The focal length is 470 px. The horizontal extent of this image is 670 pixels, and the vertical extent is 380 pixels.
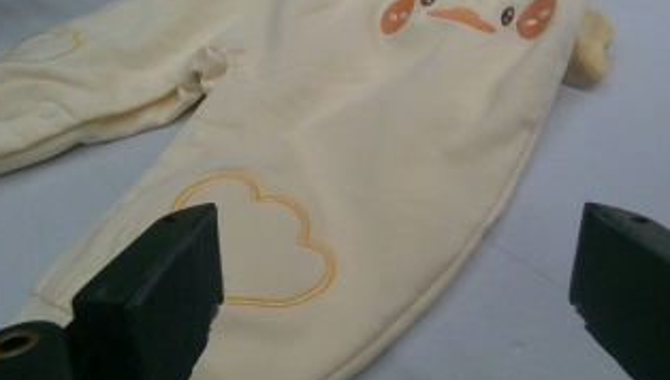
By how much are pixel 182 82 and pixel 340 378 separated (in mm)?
179

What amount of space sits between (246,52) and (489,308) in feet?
0.616

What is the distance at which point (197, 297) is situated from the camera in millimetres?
85

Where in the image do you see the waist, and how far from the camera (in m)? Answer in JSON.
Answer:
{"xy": [461, 11], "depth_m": 0.274}

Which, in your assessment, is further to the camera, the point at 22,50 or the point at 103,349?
the point at 22,50

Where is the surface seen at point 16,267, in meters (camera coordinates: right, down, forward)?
(-0.134, 0.033, 0.198)

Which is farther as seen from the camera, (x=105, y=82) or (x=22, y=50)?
(x=22, y=50)

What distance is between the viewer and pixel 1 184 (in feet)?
0.768

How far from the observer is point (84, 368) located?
0.065 metres

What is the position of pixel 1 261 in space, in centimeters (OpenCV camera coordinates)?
(-14.2, 3.1, 20.1)

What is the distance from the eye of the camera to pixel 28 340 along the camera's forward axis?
6.4 cm

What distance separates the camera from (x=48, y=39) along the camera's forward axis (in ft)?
0.928

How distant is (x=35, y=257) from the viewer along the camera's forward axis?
0.659 ft

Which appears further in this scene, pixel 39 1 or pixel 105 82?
pixel 39 1

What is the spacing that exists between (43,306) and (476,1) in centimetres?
27.2

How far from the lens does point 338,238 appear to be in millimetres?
187

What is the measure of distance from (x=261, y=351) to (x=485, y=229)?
0.101 metres

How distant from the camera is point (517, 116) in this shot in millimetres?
221
